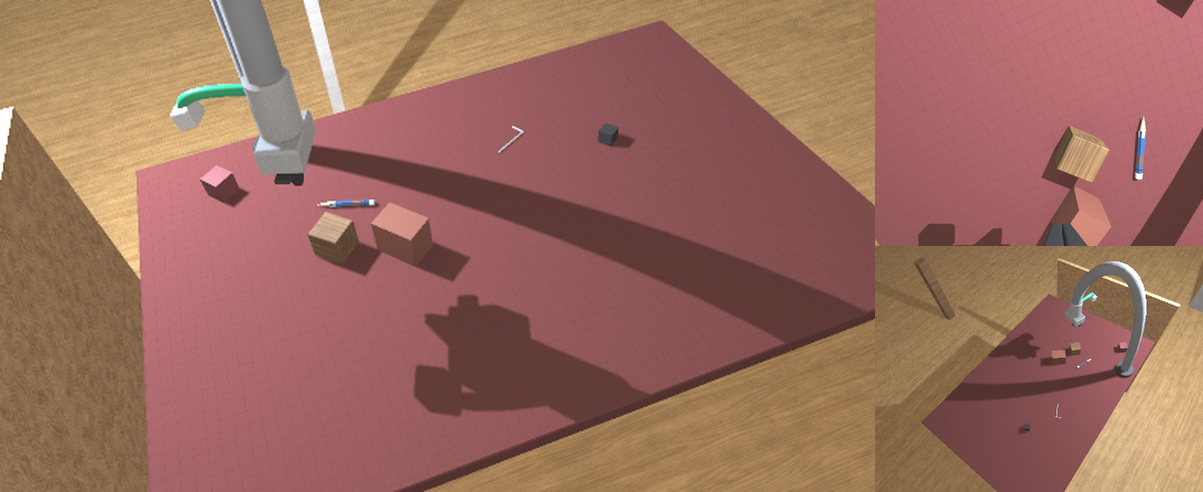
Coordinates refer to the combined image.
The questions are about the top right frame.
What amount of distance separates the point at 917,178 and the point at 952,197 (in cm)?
6.2

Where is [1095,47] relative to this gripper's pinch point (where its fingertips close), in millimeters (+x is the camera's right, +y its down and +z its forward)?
(61, -168, 138)

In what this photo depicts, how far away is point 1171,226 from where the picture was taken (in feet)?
1.054

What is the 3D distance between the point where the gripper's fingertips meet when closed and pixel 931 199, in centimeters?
28.3

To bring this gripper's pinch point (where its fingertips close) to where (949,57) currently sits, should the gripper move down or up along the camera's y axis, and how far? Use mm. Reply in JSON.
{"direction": "up", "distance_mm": 159}

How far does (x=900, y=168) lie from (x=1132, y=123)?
36.1 centimetres

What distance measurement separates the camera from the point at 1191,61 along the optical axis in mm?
264

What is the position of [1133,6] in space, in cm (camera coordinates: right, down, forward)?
(11.8, -14.7, 25.2)

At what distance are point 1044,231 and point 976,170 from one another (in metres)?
0.152

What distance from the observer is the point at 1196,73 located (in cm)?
26.7

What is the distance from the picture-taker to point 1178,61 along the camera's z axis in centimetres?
26.4

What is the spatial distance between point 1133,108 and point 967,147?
9.78 inches

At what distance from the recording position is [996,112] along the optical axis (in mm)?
290

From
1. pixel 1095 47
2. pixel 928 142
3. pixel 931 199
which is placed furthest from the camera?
pixel 931 199

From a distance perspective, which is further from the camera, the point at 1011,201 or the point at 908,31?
the point at 1011,201

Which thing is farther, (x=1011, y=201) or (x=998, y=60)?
(x=1011, y=201)

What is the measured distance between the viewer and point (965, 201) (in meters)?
0.325

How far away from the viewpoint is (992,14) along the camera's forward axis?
10.25 inches

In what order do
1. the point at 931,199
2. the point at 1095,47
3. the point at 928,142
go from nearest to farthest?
the point at 1095,47 < the point at 928,142 < the point at 931,199

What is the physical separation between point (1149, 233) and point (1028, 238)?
0.199m

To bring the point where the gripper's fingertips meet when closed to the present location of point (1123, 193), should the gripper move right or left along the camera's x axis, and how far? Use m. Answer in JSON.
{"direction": "right", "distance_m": 0.118}

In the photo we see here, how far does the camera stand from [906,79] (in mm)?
284

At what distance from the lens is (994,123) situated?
0.964 feet

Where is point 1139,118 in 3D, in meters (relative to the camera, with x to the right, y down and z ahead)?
(0.143, -0.007, 0.284)

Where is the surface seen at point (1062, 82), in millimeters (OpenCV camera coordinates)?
(32, -56, 277)

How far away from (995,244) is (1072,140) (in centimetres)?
24.0
